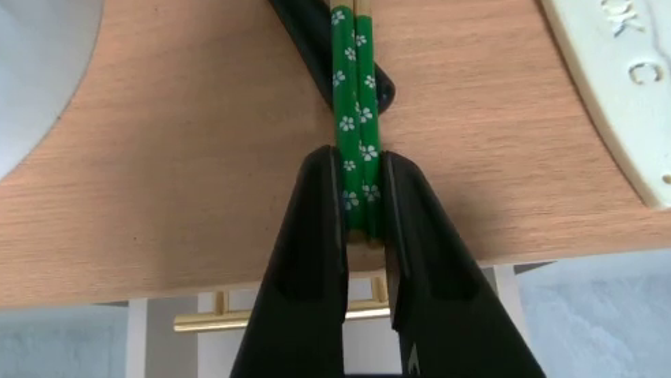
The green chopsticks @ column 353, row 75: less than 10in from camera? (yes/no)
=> Yes.
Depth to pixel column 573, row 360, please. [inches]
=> It's roughly 31.1in from the lens.
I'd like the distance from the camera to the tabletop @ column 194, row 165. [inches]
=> Around 6.1in.
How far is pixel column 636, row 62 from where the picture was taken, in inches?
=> 5.8in from the camera.
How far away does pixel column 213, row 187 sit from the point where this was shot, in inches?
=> 6.0in.
